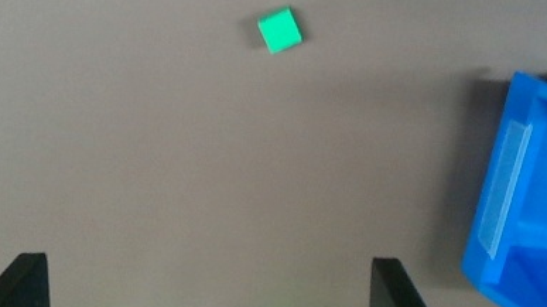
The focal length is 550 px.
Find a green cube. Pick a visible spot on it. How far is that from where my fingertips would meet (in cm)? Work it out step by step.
Where the fingertips would meet: pixel (210, 292), depth ≈ 16.4 cm
Green cube: pixel (279, 29), depth ≈ 55.6 cm
Ahead = object depth − fingertip depth = 55.6 − 16.4 = 39.2 cm
Right of the fingertips ≈ 4.5 cm
Down from the fingertips ≈ -11.9 cm
Straight-line distance = √(ahead² + right² + down²) = √(39.2² + 4.5² + (-11.9)²) = 41.2 cm
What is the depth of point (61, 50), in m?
0.604
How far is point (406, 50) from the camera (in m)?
0.583
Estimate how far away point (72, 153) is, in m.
0.640
